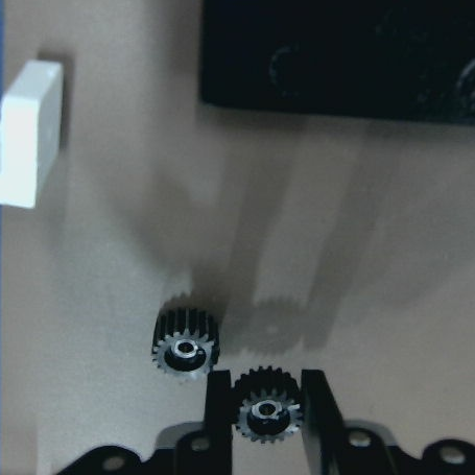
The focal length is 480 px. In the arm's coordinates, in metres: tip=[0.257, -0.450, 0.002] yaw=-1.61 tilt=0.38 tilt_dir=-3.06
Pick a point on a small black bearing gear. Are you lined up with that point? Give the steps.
Small black bearing gear: pixel (266, 408)
Where the gripper would land: (265, 399)
Error right in the picture ≈ -0.001 m
Error up in the picture ≈ 0.005 m
Picture right, in the arm's axes = (cos(yaw), sin(yaw)) = (cos(-1.61), sin(-1.61)) = (-0.039, -0.999)
Picture up, in the arm's axes = (-sin(yaw), cos(yaw)) = (0.999, -0.039)
Move = error right · picture right + error up · picture up = -0.001 · (-0.039, -0.999) + 0.005 · (0.999, -0.039) = (0.005, 0.001) m
Goal = tip + move = (0.257, -0.450) + (0.005, 0.001) = (0.262, -0.449) m
Length of the move = √(0.005² + 0.001²) = 0.005 m
Lined up (within 0.02 m)? 0.005 < 0.02, so yes
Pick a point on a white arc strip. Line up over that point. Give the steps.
White arc strip: pixel (27, 131)
Where the gripper would land: (265, 399)
Error right in the picture ≈ -0.050 m
Error up in the picture ≈ 0.099 m
Picture right, in the arm's axes = (cos(yaw), sin(yaw)) = (cos(-1.61), sin(-1.61)) = (-0.039, -0.999)
Picture up, in the arm's axes = (-sin(yaw), cos(yaw)) = (0.999, -0.039)
Move = error right · picture right + error up · picture up = -0.050 · (-0.039, -0.999) + 0.099 · (0.999, -0.039) = (0.101, 0.046) m
Goal = tip + move = (0.257, -0.450) + (0.101, 0.046) = (0.358, -0.404) m
Length of the move = √(0.101² + 0.046²) = 0.111 m
Lined up before the move (within 0.02 m)? 0.111 ≥ 0.02, so no
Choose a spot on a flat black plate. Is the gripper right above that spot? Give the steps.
Flat black plate: pixel (382, 46)
Where the gripper would land: (265, 399)
Error right in the picture ≈ 0.024 m
Error up in the picture ≈ 0.110 m
Picture right, in the arm's axes = (cos(yaw), sin(yaw)) = (cos(-1.61), sin(-1.61)) = (-0.039, -0.999)
Picture up, in the arm's axes = (-sin(yaw), cos(yaw)) = (0.999, -0.039)
Move = error right · picture right + error up · picture up = 0.024 · (-0.039, -0.999) + 0.110 · (0.999, -0.039) = (0.109, -0.028) m
Goal = tip + move = (0.257, -0.450) + (0.109, -0.028) = (0.366, -0.478) m
Length of the move = √(0.109² + (-0.028)²) = 0.113 m
Lined up (within 0.02 m)? 0.113 ≥ 0.02, so no
